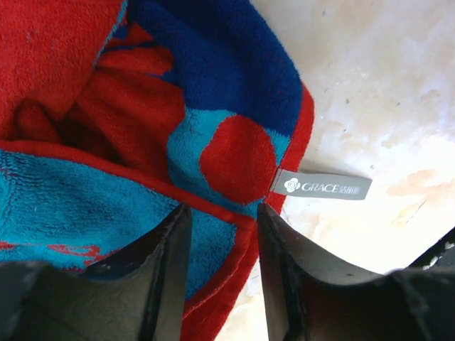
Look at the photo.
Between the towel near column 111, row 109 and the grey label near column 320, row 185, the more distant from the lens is the grey label.
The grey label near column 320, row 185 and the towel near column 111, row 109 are 11.3 cm apart.
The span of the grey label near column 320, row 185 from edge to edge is 1.4 cm.
